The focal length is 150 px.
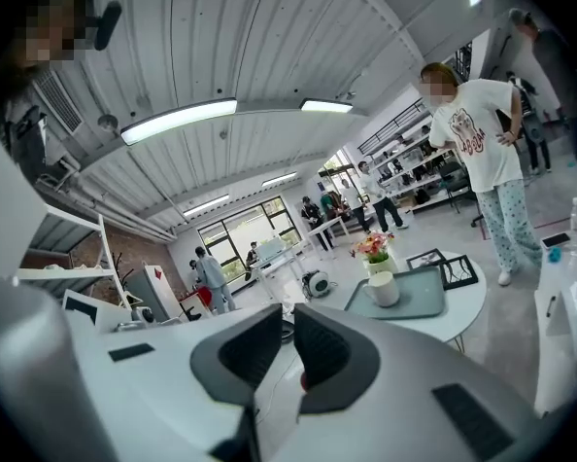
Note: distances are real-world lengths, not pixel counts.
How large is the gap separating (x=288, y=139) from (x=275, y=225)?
2.508 meters

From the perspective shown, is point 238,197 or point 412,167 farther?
point 238,197

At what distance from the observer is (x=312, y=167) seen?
4.707m

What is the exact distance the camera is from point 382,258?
563 millimetres

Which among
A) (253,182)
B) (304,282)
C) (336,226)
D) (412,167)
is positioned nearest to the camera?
(304,282)

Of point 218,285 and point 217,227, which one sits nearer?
point 218,285

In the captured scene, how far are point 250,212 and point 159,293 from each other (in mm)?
3498

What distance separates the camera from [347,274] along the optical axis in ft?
7.262

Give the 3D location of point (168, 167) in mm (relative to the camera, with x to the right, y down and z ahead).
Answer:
(-2000, -1059, 1922)

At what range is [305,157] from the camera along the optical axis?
420.5 centimetres

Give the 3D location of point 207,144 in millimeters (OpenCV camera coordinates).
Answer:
(-1313, -1409, 1994)

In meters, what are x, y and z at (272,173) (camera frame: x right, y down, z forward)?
(-0.470, -1.698, 4.152)

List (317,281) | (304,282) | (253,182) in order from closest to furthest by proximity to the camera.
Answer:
1. (317,281)
2. (304,282)
3. (253,182)

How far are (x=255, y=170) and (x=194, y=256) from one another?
126.89 inches

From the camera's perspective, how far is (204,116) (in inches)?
45.97

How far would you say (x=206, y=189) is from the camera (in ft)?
9.886

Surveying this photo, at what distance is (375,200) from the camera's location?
8.771ft

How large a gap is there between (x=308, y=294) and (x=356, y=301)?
1718 mm

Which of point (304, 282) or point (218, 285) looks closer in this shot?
point (304, 282)

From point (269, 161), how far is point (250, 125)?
1.531 meters

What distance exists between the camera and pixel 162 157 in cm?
165.5

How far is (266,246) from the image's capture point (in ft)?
8.104

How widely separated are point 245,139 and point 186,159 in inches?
43.38
